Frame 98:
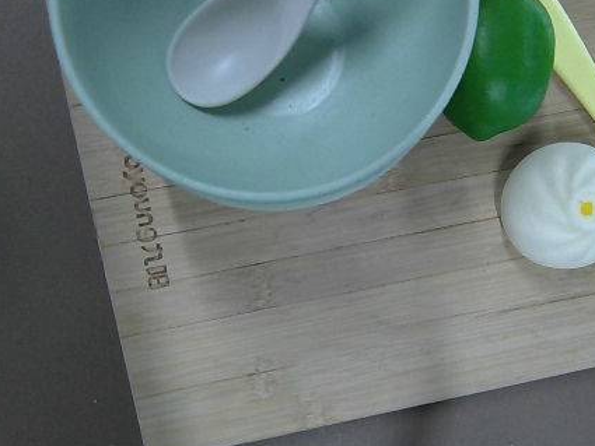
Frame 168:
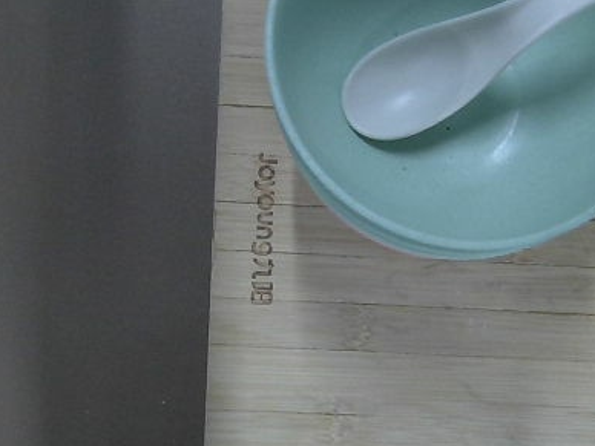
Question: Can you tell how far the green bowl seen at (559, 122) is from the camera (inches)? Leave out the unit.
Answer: 10.3

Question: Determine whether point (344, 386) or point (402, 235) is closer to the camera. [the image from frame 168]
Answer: point (402, 235)

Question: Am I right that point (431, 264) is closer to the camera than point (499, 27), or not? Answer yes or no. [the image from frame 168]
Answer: no

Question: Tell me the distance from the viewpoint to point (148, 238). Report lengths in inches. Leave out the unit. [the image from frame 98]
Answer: 12.4

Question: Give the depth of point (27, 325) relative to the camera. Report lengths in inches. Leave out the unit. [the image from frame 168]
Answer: 14.0

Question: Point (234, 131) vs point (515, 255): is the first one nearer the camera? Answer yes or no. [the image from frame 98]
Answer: yes

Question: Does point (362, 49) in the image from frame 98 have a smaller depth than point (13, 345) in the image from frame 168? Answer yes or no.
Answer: yes

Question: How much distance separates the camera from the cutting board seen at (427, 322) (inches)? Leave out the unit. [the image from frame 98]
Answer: 12.5

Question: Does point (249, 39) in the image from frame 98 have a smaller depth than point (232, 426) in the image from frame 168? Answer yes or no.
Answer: yes

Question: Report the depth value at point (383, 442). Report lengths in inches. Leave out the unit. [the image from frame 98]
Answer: 13.2

